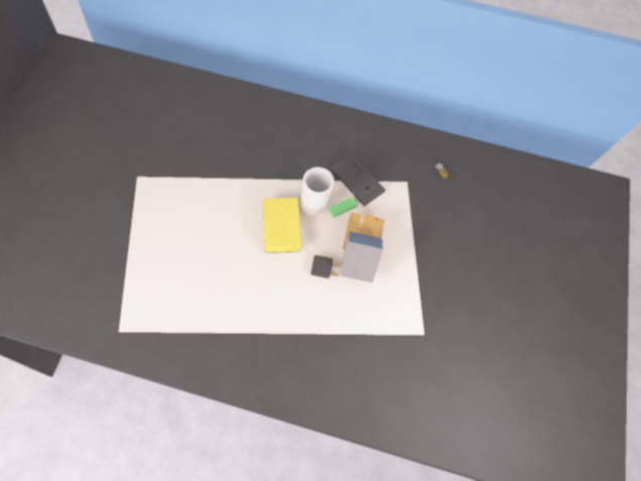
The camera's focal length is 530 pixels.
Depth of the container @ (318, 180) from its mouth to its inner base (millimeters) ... 102
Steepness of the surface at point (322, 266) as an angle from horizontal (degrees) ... 0
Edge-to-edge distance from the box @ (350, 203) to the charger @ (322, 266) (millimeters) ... 96
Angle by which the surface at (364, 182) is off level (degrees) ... 2
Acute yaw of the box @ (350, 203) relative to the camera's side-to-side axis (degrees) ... 29
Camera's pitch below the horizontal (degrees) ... 66
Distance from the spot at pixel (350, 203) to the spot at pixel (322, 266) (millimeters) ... 159
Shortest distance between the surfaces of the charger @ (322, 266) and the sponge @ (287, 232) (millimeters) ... 31
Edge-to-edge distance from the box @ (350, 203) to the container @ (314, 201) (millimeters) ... 9
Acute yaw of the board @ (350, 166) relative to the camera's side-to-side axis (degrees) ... 51
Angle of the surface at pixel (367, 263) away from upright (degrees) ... 39
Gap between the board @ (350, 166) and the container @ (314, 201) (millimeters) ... 60
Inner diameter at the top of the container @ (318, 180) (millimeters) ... 54
